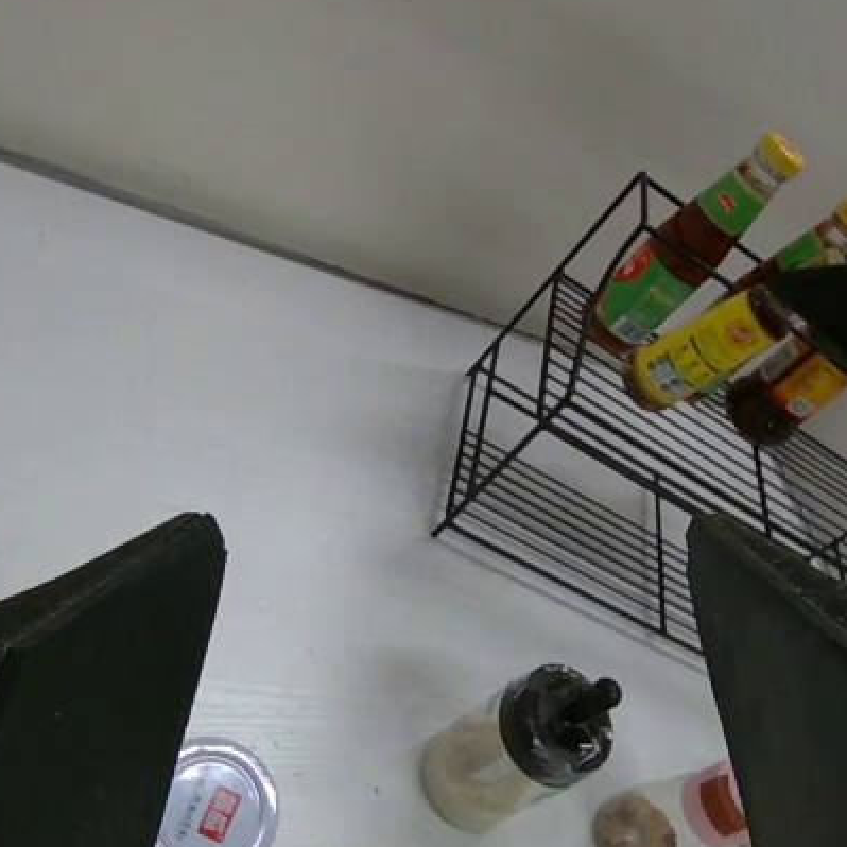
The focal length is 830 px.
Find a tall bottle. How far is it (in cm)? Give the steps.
Location: (652, 283)
Edge pixels: (669, 219), (716, 266)
Span in pixels = sqrt((716 - 669)^2 + (266 - 219)^2) = 66 px
Actual span ≈ 4.7 cm
Distance from the camera = focal length * actual span / span in pixels = 830 * 4.7 / 66 = 59.1 cm
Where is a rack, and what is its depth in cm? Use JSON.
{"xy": [576, 485], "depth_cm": 75.7}
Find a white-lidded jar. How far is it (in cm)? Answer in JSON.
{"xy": [217, 828], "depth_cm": 33.2}
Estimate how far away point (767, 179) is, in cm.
55.2
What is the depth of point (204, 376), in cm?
59.0
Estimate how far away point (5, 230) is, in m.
0.565
